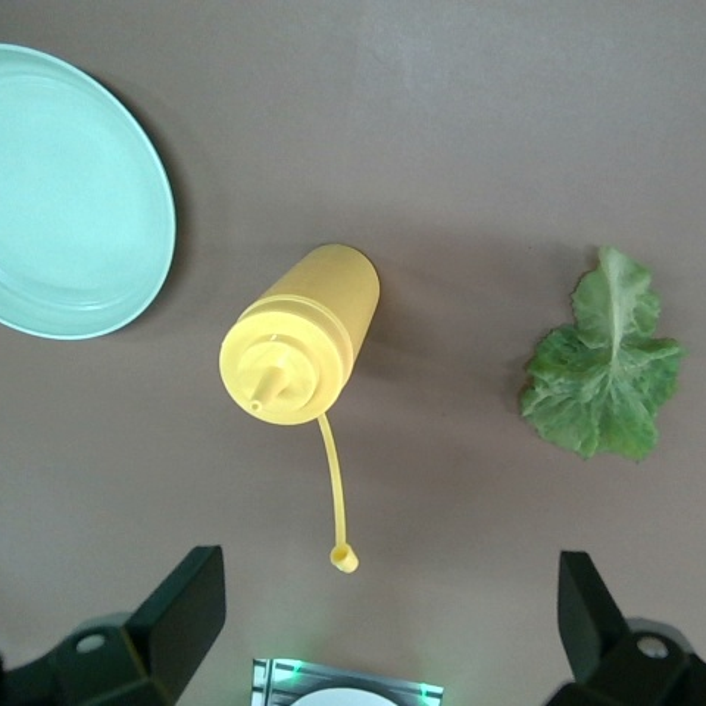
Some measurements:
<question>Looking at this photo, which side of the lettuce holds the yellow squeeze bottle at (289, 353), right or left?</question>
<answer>left</answer>
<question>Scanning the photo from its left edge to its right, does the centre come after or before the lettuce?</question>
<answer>before</answer>
